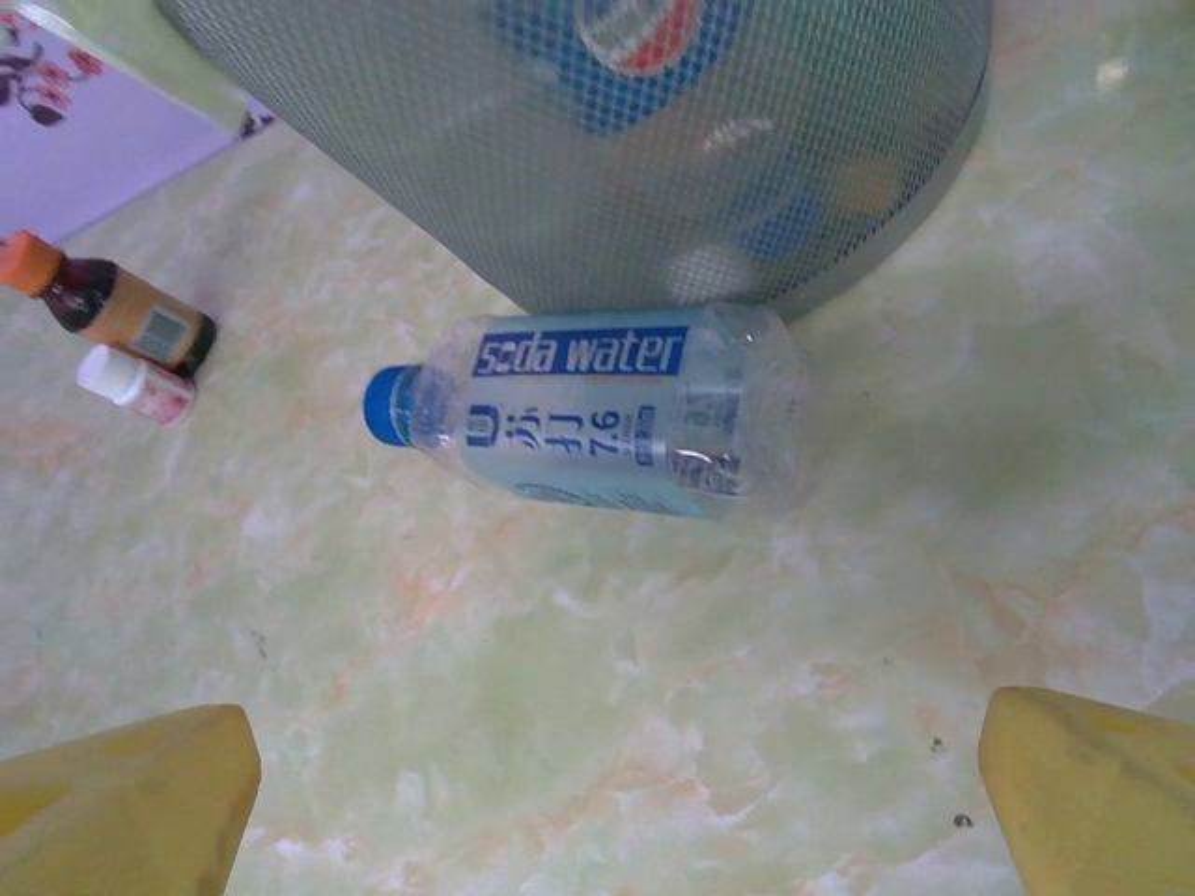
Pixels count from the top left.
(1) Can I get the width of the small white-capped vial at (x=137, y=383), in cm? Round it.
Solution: 3 cm.
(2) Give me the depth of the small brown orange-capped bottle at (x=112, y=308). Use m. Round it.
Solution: 0.38 m.
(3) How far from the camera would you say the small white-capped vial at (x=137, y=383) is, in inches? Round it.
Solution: 15 in.
